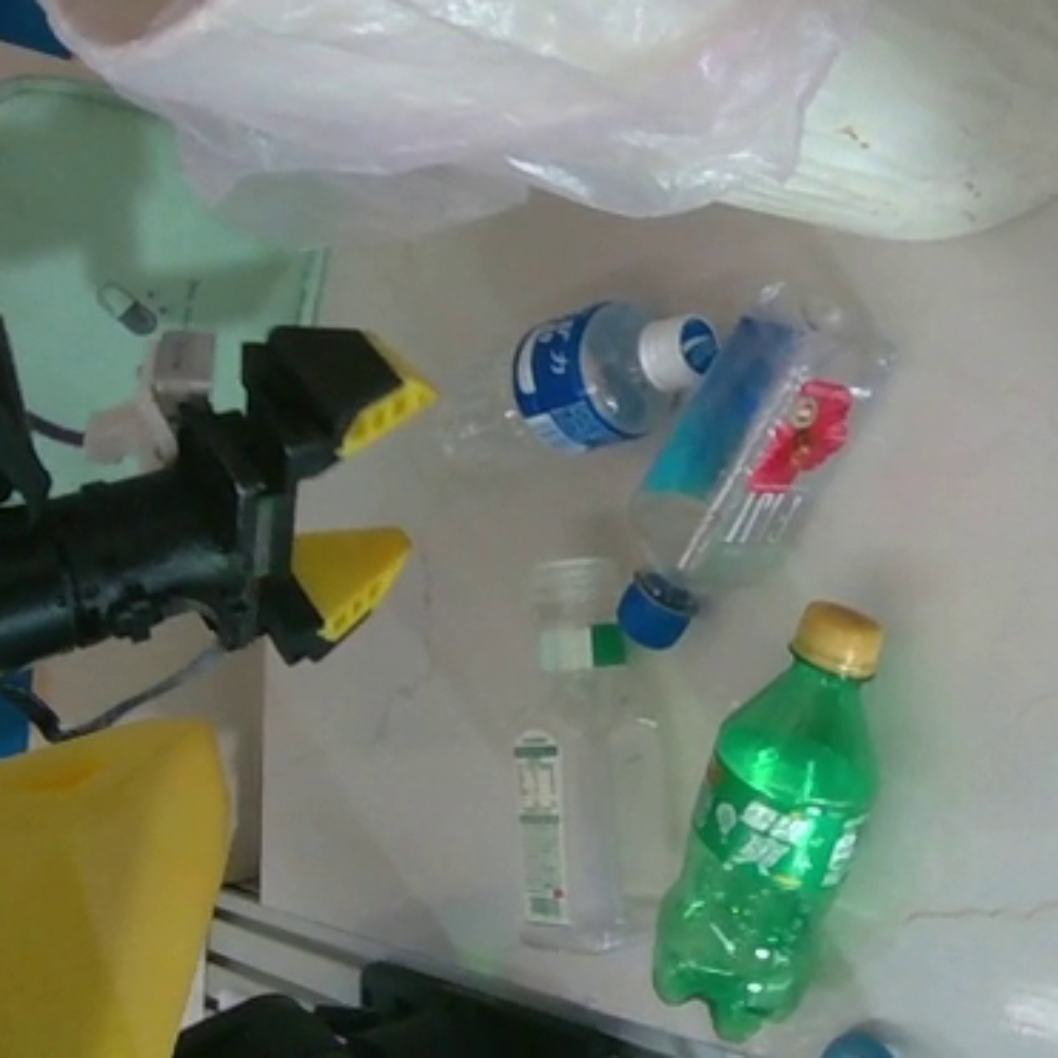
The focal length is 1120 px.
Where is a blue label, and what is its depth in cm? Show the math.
Pixel: (554, 400)
Edge pixels: (553, 321), (579, 450)
Span in pixels = sqrt((579 - 553)**2 + (450 - 321)**2) = 132 px
Physical span ~ 5.9 cm
Depth = focal length * physical span / span in pixels = 1120 * 5.9 / 132 = 50.1 cm
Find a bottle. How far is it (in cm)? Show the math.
Pixel: (788, 785)
Edge pixels: (699, 794), (856, 846)
Span in pixels = sqrt((856 - 699)**2 + (846 - 794)**2) = 165 px
Physical span ~ 5.8 cm
Depth = focal length * physical span / span in pixels = 1120 * 5.8 / 165 = 39.4 cm
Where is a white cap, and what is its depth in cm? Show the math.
Pixel: (674, 343)
Edge pixels: (640, 353), (717, 353)
Span in pixels = 717 - 640 = 77 px
Physical span ~ 3.4 cm
Depth = focal length * physical span / span in pixels = 1120 * 3.4 / 77 = 49.5 cm
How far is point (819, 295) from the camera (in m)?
0.471
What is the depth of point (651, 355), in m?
0.481
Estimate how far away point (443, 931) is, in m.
0.603
